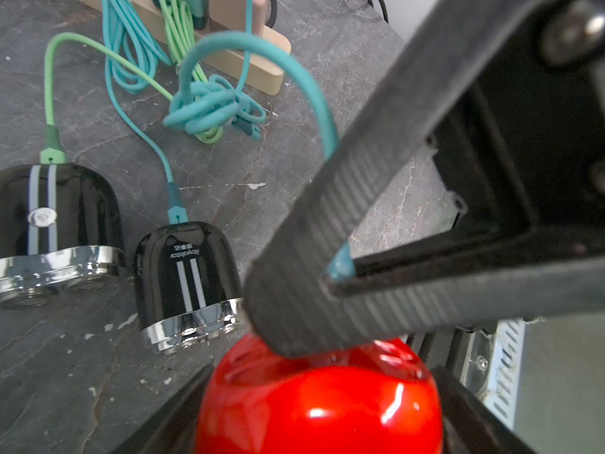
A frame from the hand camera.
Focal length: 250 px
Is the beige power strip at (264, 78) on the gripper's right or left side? left
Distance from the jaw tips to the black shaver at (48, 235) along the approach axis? 0.049 m
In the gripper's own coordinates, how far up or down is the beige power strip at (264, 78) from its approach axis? up: 0.100 m
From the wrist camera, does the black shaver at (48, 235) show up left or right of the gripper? left
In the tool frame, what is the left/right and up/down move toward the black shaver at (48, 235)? left: 0.137 m, then up: 0.029 m
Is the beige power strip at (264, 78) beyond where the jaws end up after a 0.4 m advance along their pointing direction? nope
